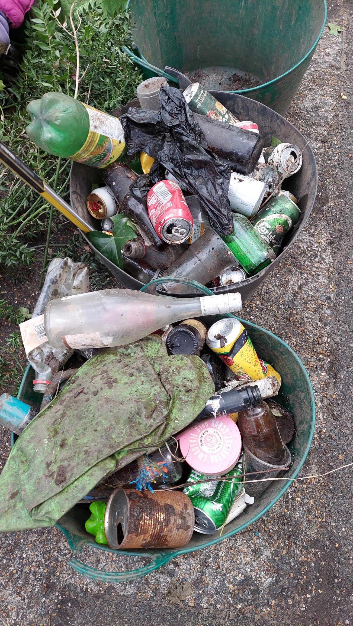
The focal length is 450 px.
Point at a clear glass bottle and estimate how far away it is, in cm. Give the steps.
Location: (123, 315)
Opposite edges: (45, 325), (239, 302)
Apparent size = sqrt((239 - 45)^2 + (325 - 302)^2) = 195 px
Actual size: about 27.6 cm
Depth = focal length * actual size / apparent size = 450 * 27.6 / 195 = 63.7 cm
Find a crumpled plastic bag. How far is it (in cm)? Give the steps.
Location: (180, 155)
Opposite edges: (136, 108), (233, 227)
Apparent size = sqrt((233 - 136)^2 + (227 - 108)^2) = 154 px
Actual size: about 26.3 cm
Depth = focal length * actual size / apparent size = 450 * 26.3 / 154 = 76.9 cm
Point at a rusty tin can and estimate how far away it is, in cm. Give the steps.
Location: (148, 519)
Opposite edges: (104, 520), (193, 518)
Apparent size = sqrt((193 - 104)^2 + (520 - 518)^2) = 89 px
Actual size: about 11.6 cm
Depth = focal length * actual size / apparent size = 450 * 11.6 / 89 = 58.7 cm
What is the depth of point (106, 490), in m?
0.602
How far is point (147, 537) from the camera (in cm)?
56.1
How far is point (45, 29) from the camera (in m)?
0.741
